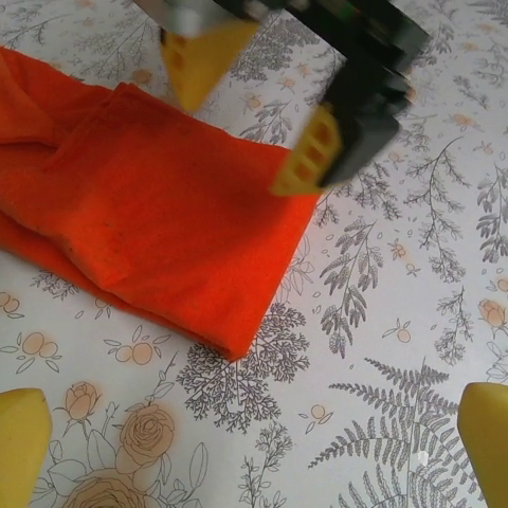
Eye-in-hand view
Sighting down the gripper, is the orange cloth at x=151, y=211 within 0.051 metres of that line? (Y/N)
N
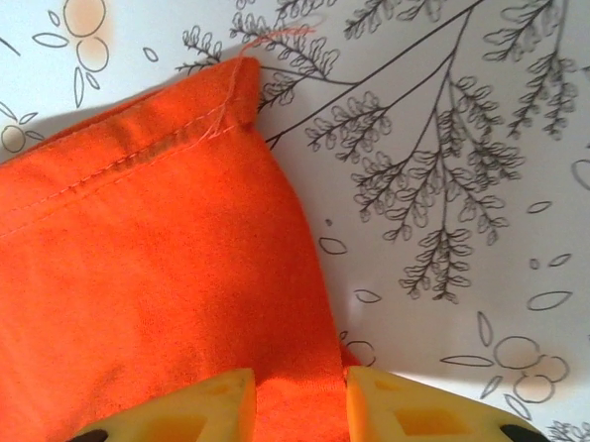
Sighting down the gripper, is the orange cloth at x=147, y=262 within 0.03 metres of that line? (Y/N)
N
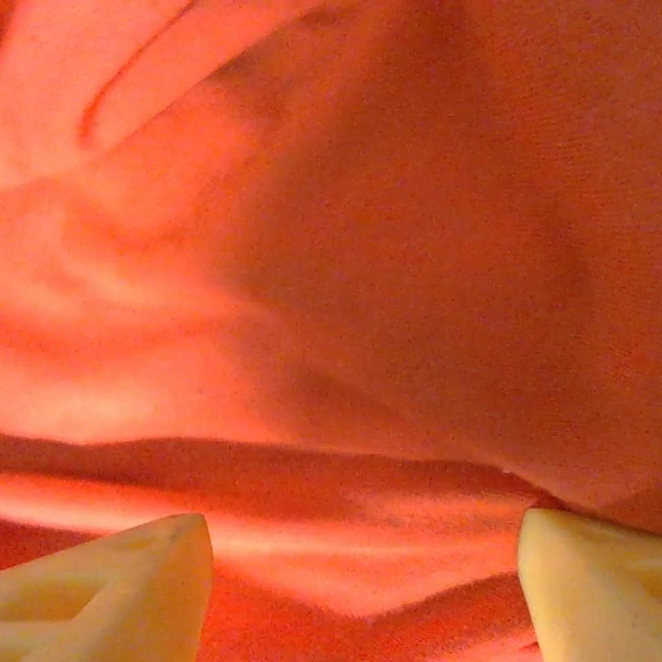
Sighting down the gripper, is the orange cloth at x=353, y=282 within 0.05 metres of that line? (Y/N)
Y
